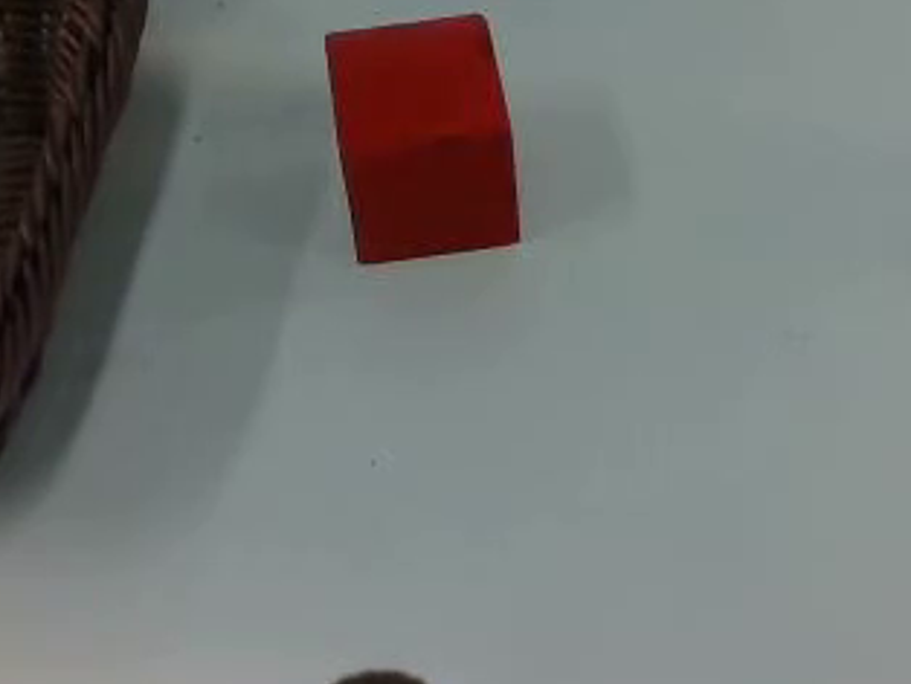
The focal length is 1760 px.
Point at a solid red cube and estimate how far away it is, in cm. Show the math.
Pixel: (425, 123)
Opposite edges: (409, 23), (440, 253)
Apparent span = sqrt((440 - 409)**2 + (253 - 23)**2) = 232 px
Actual span ~ 6.6 cm
Depth = focal length * actual span / apparent span = 1760 * 6.6 / 232 = 50.1 cm
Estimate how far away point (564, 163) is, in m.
0.540
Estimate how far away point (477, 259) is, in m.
0.516
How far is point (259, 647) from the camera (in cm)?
43.7
